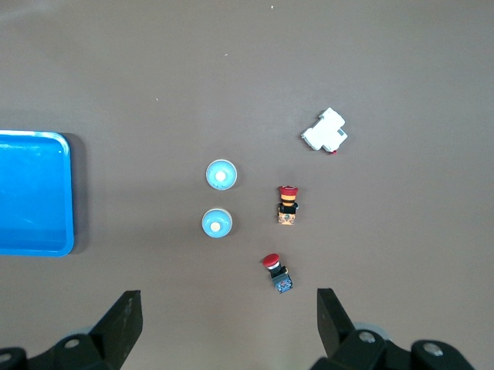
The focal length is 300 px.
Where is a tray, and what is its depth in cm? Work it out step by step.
Pixel: (36, 227)
Edges: (37, 132), (37, 255)
Span in the image = 255 − 132 = 123 px
True span ≈ 25.9 cm
Depth = focal length × true span / span in the image = 300 × 25.9 / 123 = 63.2 cm
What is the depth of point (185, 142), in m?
0.62
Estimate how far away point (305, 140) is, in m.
0.62
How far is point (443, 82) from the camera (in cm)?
59.2
